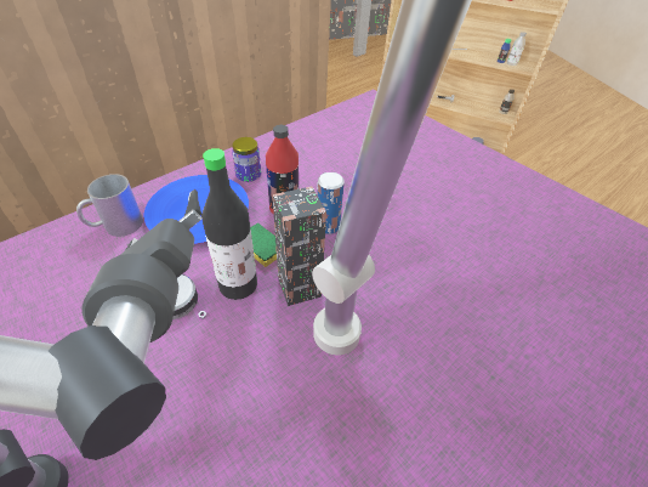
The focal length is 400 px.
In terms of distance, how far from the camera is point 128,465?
55.9 cm

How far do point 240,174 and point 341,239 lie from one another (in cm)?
54.9

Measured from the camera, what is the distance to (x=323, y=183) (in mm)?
791

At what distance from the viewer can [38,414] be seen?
0.237m

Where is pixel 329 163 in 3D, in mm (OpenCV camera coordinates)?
(13, -213, 1065)

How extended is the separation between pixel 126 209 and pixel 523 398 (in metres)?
0.808

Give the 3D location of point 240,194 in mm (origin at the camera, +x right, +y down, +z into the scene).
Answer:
(-198, -116, 941)

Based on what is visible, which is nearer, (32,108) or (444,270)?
(444,270)

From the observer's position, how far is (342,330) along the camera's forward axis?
66.4cm

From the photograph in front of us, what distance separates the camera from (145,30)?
3.299ft

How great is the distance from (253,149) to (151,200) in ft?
0.869

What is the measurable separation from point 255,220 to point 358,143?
40.7cm

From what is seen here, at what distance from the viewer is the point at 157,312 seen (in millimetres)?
319

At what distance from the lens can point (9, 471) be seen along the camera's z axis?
430 mm

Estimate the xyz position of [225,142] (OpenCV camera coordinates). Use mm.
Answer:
(-347, -353, 1383)

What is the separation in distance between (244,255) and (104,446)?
0.455 m

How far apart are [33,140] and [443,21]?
1.079 meters

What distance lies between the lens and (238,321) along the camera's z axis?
726mm

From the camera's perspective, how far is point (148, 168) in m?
1.241
